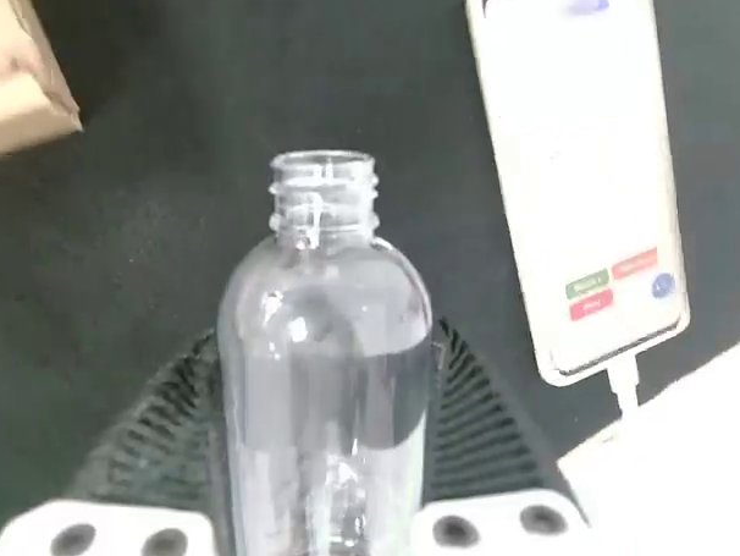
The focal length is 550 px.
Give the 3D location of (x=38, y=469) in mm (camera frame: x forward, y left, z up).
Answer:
(184, 110, -64)

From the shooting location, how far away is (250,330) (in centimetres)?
10.9

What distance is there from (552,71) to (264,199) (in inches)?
4.74

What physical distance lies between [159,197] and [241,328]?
91 mm

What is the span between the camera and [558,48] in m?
0.212

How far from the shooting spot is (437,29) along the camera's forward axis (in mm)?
200

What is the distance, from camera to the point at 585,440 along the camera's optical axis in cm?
25.4

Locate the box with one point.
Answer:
(16, 64)

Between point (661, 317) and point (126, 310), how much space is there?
0.718ft

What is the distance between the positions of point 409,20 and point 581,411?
0.584ft

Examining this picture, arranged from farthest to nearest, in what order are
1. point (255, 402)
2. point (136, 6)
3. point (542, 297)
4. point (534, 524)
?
point (542, 297) > point (136, 6) > point (255, 402) > point (534, 524)

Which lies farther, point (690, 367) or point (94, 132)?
point (690, 367)

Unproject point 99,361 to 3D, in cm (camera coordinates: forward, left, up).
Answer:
(18.4, 9.0, -2.8)

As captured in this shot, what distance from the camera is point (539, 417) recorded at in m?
0.244

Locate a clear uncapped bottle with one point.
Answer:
(326,310)

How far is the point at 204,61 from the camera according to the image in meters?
0.179

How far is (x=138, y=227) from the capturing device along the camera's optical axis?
0.594 ft

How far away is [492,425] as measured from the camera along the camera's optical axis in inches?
3.85

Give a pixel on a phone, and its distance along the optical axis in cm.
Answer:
(578, 163), 22.3 cm

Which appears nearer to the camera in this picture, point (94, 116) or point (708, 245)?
point (94, 116)
